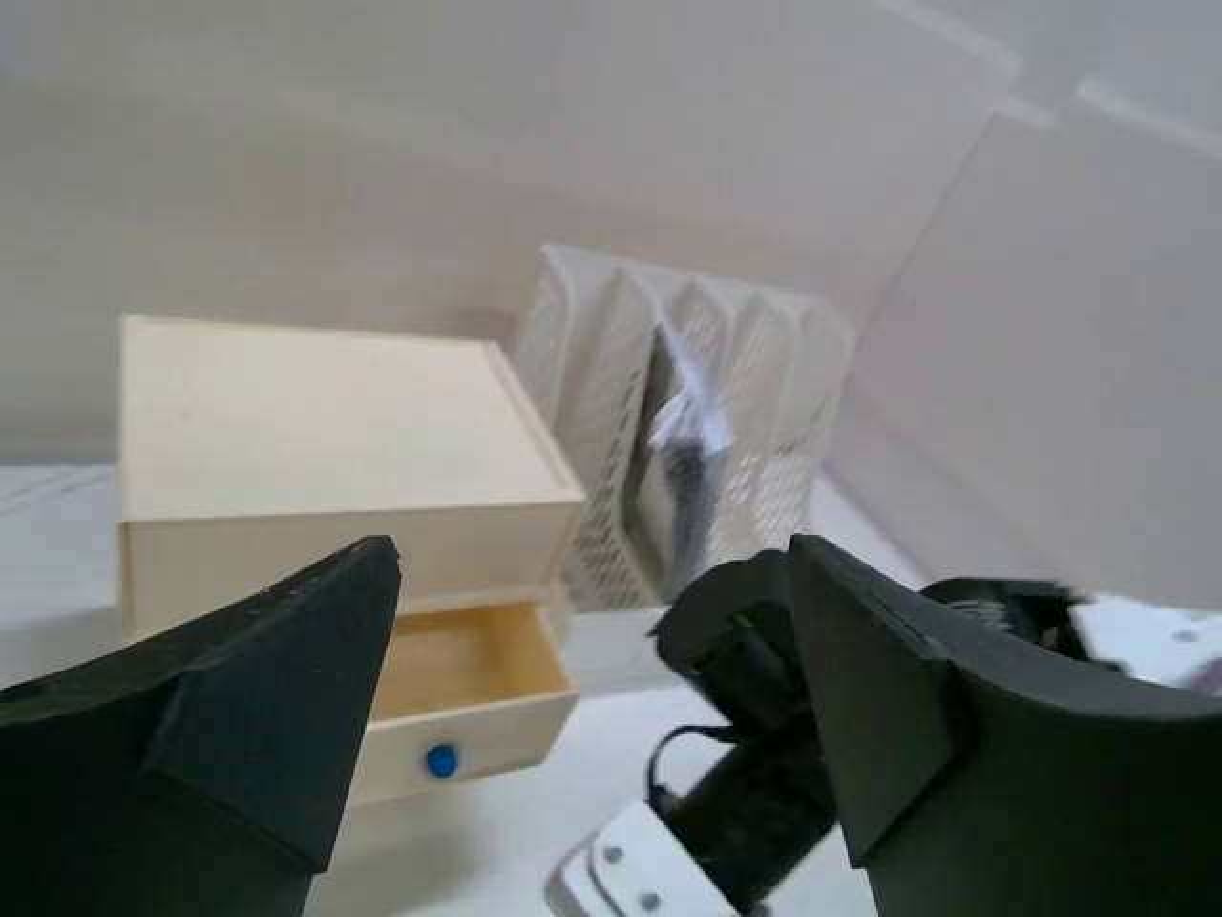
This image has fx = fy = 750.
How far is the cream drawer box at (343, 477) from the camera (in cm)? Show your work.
Actual span ~ 22.3 cm
Edge pixels: (123, 477), (573, 477)
Span in pixels = 573 - 123 = 450 px
Depth = focal length * actual span / span in pixels = 750 * 22.3 / 450 = 37.2 cm
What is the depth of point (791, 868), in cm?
32.2
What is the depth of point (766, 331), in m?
0.756
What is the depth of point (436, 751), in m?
0.402
